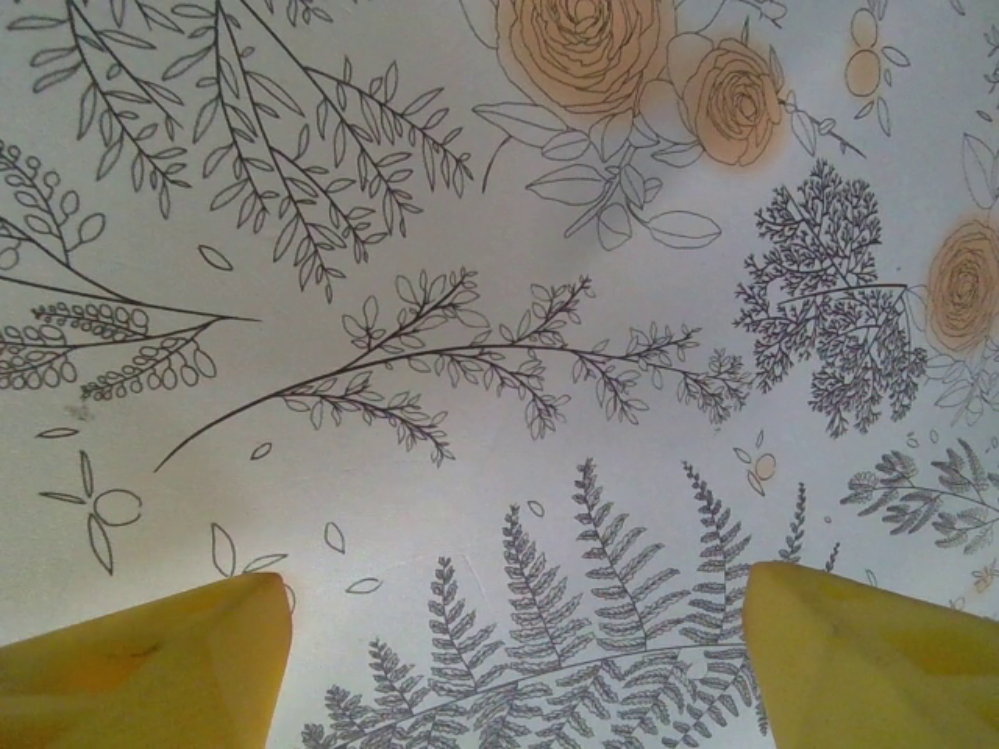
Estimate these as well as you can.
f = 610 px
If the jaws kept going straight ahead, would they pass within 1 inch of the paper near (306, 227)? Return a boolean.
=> false
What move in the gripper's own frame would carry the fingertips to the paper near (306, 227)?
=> left: 3.6 cm, up: 4.9 cm and forward: 3.5 cm
